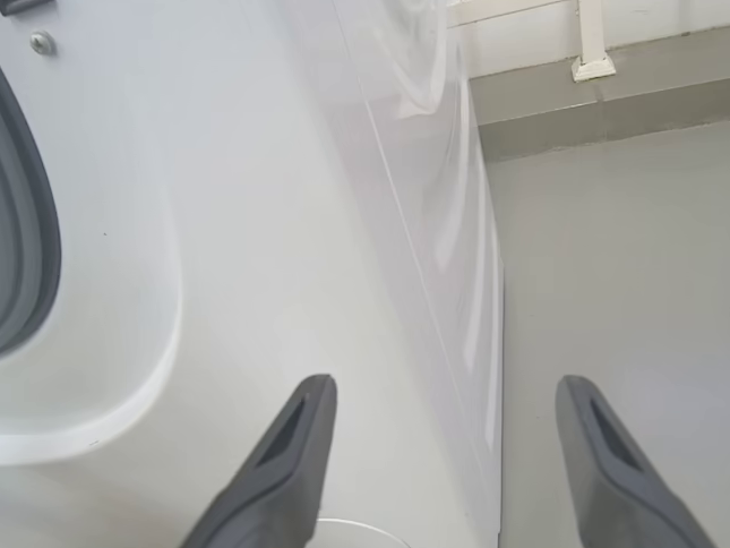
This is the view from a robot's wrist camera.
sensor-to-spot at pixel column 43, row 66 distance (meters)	0.220
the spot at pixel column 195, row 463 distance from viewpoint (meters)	0.345
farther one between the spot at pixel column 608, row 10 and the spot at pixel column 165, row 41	spot at pixel column 608, row 10
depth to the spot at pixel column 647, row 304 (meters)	0.590
